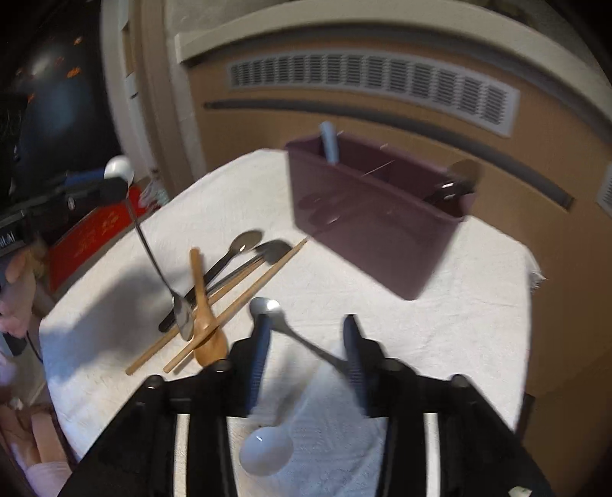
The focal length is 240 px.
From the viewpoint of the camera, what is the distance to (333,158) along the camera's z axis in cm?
25.4

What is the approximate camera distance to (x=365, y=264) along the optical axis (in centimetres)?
22.7

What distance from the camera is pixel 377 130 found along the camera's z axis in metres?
0.338

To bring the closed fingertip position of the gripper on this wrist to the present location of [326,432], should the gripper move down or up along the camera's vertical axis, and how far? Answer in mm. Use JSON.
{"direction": "down", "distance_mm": 88}

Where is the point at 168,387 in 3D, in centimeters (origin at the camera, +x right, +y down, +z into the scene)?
(-4.8, 4.5, 6.4)

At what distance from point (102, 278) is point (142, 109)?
623 mm

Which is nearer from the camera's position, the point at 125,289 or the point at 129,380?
the point at 129,380

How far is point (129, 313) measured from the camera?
0.203 m

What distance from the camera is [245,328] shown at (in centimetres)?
19.8

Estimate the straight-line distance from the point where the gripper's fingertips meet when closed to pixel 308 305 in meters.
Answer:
0.085

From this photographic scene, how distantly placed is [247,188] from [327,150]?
6.33 inches

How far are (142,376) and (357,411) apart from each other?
0.614 feet

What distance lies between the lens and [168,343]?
0.184 m

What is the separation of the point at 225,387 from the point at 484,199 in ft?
1.322

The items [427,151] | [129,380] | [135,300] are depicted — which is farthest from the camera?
[427,151]

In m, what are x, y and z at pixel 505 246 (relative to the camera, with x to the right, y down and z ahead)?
(0.308, -0.021, 0.262)

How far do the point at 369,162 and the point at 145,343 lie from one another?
30.1 cm

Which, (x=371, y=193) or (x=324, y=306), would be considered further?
(x=324, y=306)

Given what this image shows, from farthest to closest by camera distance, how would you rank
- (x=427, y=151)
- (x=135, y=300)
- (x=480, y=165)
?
(x=427, y=151) → (x=480, y=165) → (x=135, y=300)

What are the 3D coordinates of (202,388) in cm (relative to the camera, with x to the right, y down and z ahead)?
(-3.3, 4.2, 6.3)

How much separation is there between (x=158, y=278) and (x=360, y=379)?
0.253 meters

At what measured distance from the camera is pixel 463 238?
0.897ft

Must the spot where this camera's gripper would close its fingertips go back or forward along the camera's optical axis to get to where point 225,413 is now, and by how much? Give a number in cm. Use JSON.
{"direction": "back", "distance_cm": 7.1}

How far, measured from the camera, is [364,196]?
182mm

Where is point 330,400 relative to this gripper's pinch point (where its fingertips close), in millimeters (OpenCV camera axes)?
(18, 69, 24)

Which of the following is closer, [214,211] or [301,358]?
[301,358]

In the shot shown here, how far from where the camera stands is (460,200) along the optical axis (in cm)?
15.9
